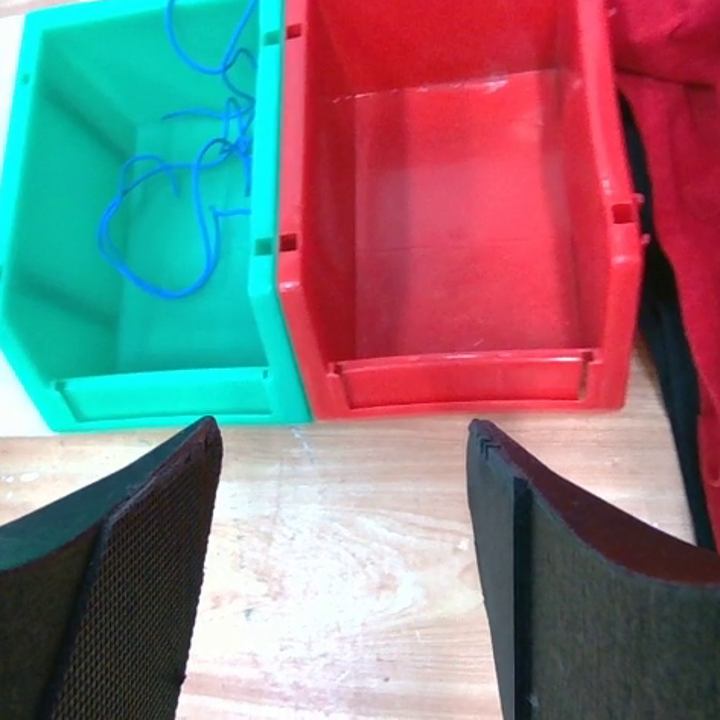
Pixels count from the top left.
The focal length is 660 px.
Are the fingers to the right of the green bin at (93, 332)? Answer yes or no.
Yes.

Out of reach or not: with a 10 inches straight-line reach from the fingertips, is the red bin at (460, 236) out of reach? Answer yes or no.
No.

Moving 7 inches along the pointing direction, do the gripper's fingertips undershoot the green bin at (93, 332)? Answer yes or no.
No.

